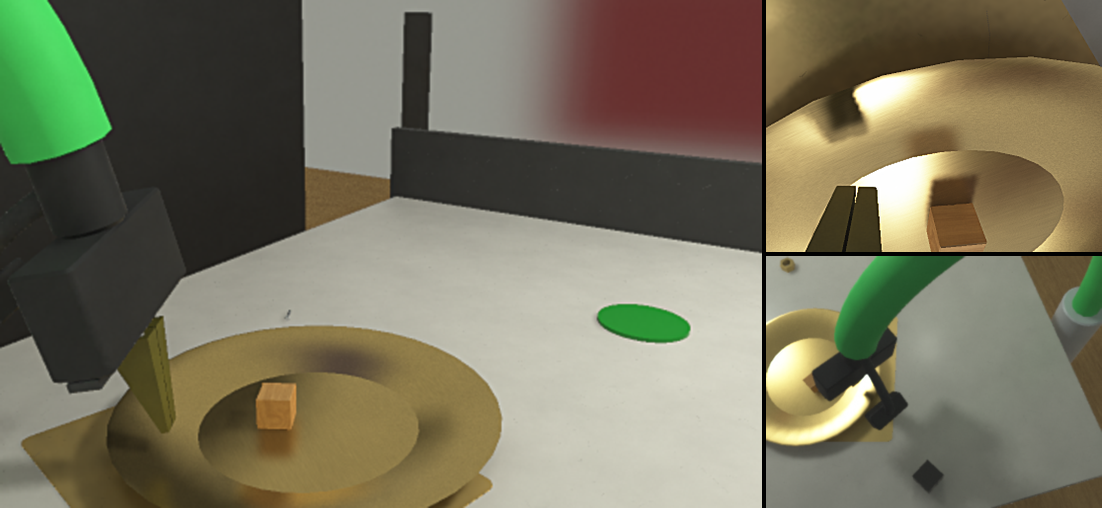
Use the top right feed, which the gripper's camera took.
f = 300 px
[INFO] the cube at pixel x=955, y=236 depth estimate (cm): 15.4
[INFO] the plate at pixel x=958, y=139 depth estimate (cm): 13.2
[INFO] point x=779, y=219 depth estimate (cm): 14.0
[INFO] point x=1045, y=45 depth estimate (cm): 12.0
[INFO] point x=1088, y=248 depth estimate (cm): 21.9
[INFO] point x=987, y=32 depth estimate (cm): 11.0
